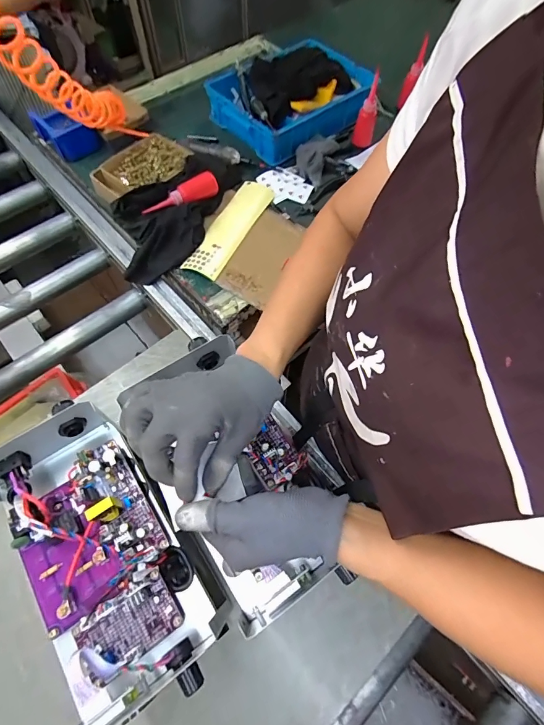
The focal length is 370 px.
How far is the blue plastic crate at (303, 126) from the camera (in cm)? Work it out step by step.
Edge pixels: (228, 132), (369, 70)
True size ≈ 39.6 cm
Size in the image = √((369 − 228)² + (132 − 70)²) = 154 px
Distance from the camera = focal length × true size / size in the image = 370 × 39.6 / 154 = 95.1 cm
